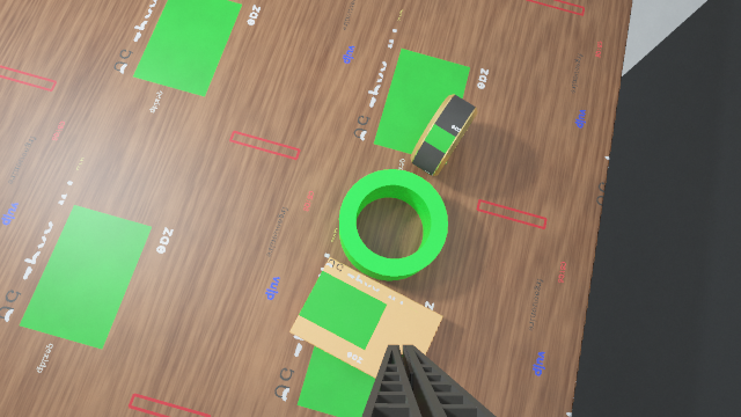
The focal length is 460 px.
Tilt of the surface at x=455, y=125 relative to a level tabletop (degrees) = 6
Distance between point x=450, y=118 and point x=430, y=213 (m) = 0.096
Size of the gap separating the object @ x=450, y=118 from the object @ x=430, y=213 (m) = 0.013
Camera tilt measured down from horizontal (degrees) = 75
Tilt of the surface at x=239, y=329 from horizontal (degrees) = 0
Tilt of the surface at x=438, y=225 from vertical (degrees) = 90
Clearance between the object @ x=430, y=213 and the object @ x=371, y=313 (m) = 0.004
